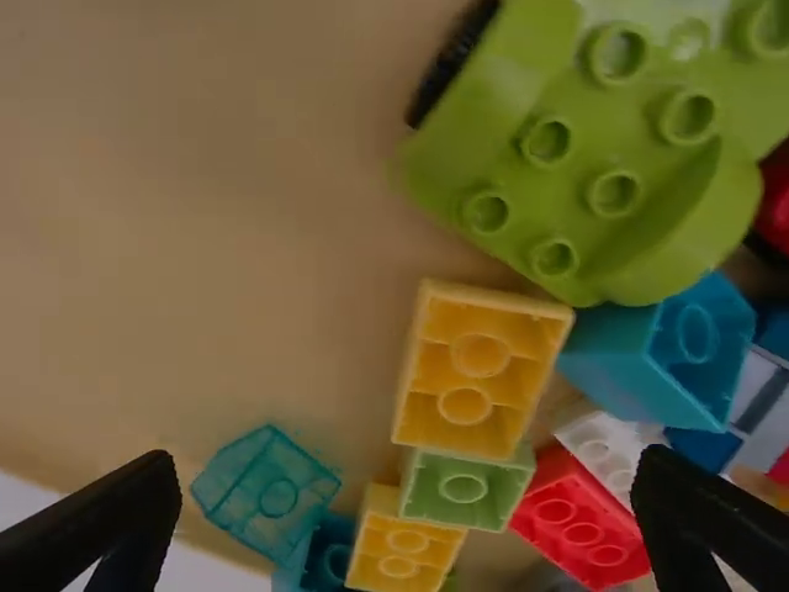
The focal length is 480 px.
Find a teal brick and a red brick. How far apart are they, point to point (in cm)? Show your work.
Teal brick: at (266, 487), depth ≈ 16.0 cm
Red brick: at (580, 518), depth ≈ 15.9 cm
Difference across the image ≈ 10.5 cm
Depth difference = 16.0 - 15.9 = 0.1 cm
Total distance = √(difference across the image² + depth difference²) = √(10.5² + 0.1²) = 10.5 cm
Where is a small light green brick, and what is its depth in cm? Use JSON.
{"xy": [465, 487], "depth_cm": 14.0}
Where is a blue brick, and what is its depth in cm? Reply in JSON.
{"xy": [666, 352], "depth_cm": 10.2}
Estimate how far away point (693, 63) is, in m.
0.075
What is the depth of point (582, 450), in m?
0.143
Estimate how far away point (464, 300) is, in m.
0.104
